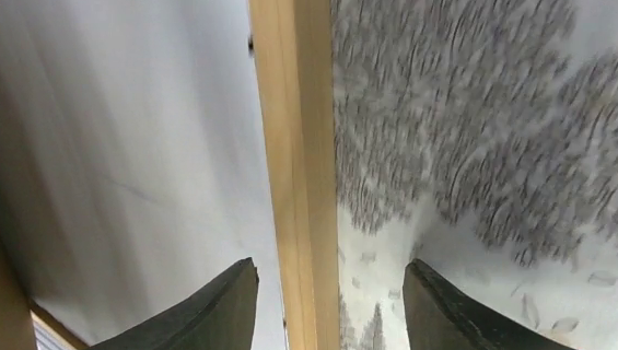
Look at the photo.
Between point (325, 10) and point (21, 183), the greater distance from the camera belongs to point (21, 183).
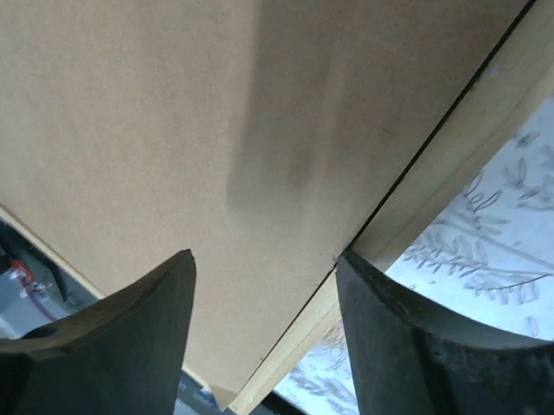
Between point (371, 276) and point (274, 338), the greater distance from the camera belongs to point (274, 338).
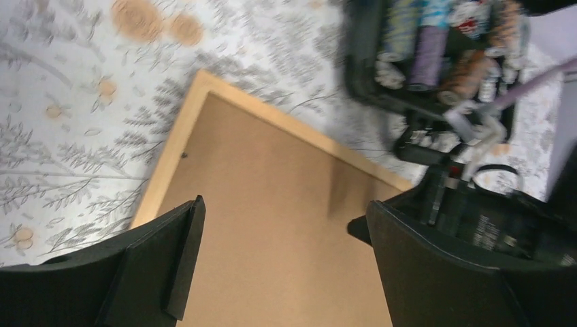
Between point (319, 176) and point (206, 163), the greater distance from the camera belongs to point (319, 176).
